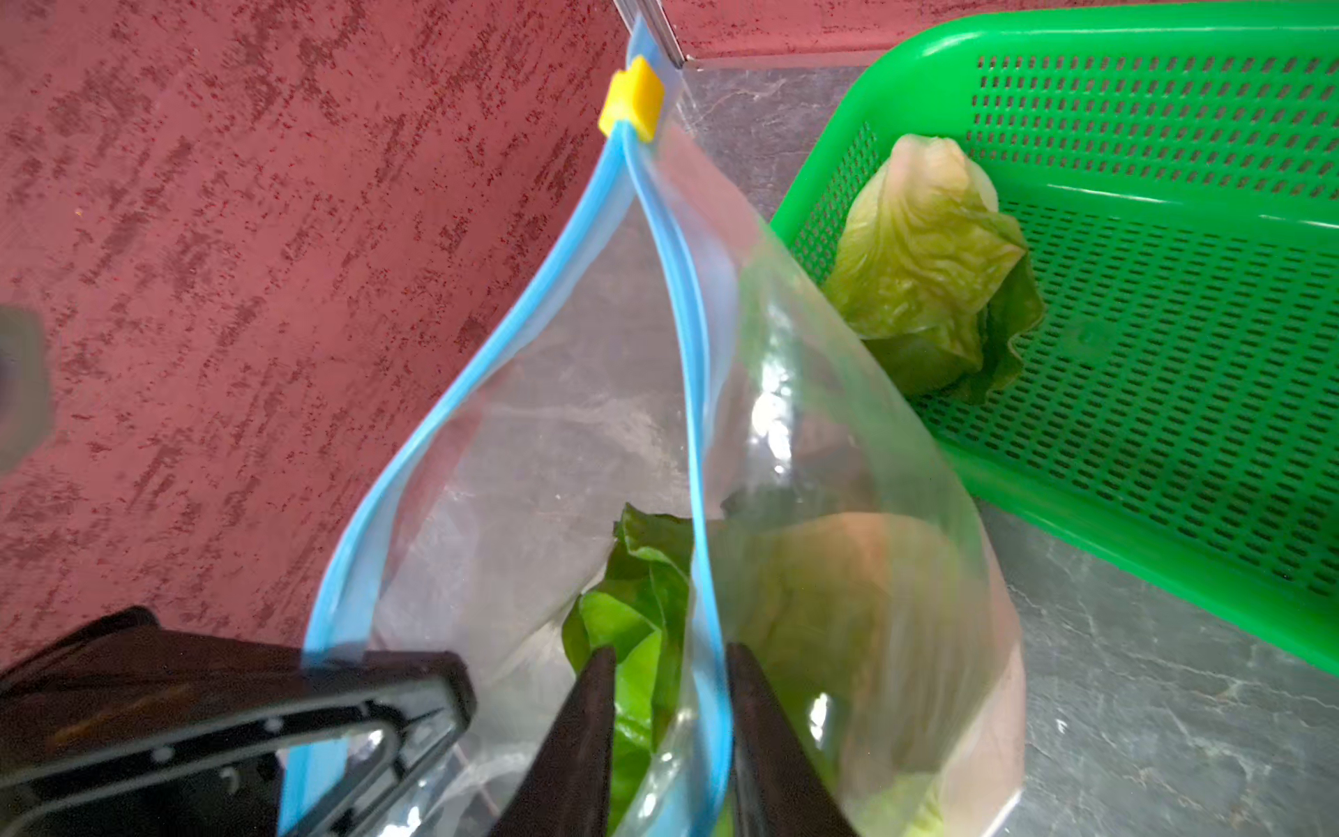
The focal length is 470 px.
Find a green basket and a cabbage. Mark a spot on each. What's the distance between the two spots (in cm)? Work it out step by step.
Green basket: pixel (1146, 123), depth ≈ 28.0 cm
Cabbage: pixel (932, 280), depth ≈ 25.4 cm
Offset across the image ≈ 17.1 cm
Depth offset = 28.0 − 25.4 = 2.6 cm
Distance = √(offset across the image² + depth offset²) = √(17.1² + 2.6²) = 17.3 cm
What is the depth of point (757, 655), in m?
0.103
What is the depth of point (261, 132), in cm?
36.6
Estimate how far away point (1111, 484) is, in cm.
27.0
